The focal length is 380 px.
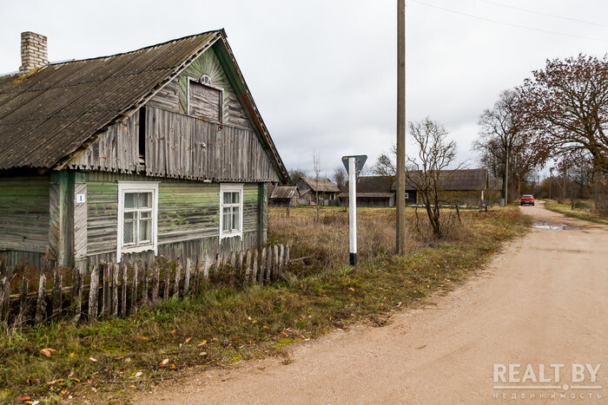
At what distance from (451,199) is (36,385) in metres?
14.9

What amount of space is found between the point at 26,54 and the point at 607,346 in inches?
662

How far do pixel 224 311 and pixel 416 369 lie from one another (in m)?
2.85

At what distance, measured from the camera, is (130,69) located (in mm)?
9836

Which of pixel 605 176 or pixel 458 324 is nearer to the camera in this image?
pixel 458 324

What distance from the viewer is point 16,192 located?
7.81m

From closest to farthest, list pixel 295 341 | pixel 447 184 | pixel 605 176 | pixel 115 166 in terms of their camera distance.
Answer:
1. pixel 295 341
2. pixel 115 166
3. pixel 605 176
4. pixel 447 184

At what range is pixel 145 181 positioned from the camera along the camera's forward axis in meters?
8.65

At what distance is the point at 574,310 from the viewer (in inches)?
241

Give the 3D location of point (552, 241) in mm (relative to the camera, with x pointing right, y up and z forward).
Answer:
(10031, -1575, 15141)

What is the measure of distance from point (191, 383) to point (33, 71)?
525 inches

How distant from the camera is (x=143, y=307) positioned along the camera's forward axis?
5684mm

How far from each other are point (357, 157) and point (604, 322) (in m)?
5.40

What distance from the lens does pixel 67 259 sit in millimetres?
7117

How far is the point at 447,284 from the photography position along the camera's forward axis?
793cm

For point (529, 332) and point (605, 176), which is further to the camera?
point (605, 176)

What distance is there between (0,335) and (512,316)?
6966 mm

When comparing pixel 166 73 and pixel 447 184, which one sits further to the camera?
pixel 447 184

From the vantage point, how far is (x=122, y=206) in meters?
8.05

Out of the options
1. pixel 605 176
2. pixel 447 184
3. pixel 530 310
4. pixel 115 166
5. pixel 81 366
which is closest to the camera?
pixel 81 366

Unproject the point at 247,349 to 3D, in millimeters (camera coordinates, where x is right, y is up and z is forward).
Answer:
(-682, -1759, 4500)

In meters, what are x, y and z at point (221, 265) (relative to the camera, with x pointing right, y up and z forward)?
(-1.51, -1.16, 6.84)

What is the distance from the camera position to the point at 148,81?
8617 millimetres
